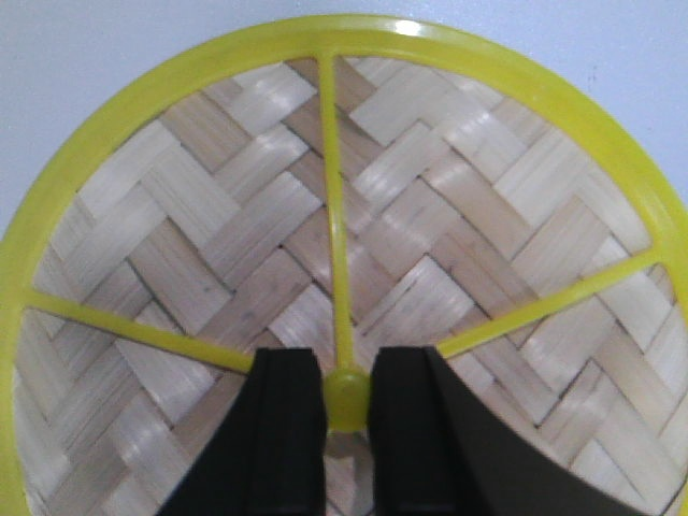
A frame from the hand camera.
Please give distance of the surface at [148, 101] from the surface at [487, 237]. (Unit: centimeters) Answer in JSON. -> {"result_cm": 10.4}
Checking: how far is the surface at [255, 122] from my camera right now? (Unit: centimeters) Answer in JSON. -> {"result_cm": 15.2}
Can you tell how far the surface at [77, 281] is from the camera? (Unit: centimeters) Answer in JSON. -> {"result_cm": 14.6}
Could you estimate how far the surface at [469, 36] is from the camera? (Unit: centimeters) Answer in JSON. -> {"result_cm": 15.8}
